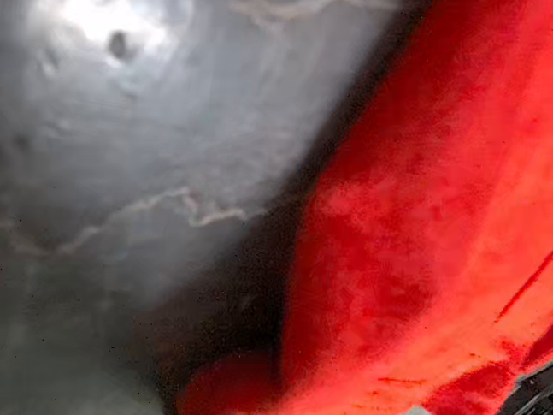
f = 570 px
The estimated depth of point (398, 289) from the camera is 8.7 centimeters.
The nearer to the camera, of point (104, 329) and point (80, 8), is point (80, 8).
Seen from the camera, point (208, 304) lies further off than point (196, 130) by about 2.7 centimeters.
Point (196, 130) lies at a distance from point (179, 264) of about 2.0 centimeters.
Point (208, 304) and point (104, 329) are 1.6 centimeters apart.
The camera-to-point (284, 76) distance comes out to 5.5 centimeters.
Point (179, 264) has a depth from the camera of 6.9 centimeters.
